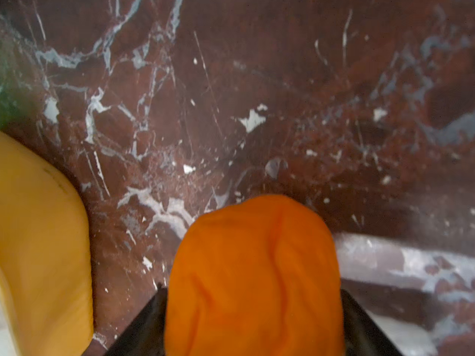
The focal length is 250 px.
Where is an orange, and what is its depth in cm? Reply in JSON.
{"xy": [254, 308], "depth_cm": 6.9}
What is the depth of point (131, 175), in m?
0.165
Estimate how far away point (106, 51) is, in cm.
14.0
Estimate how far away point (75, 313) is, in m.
0.221
